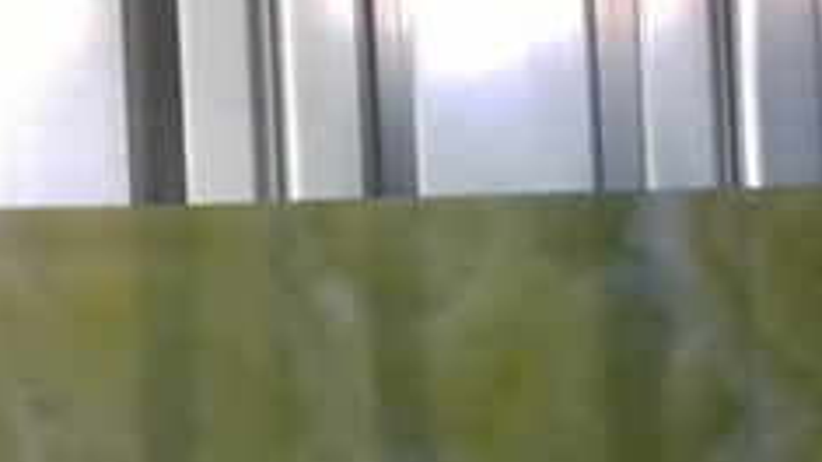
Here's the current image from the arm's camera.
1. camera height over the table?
0.271 m
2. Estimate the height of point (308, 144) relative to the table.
0.000 m
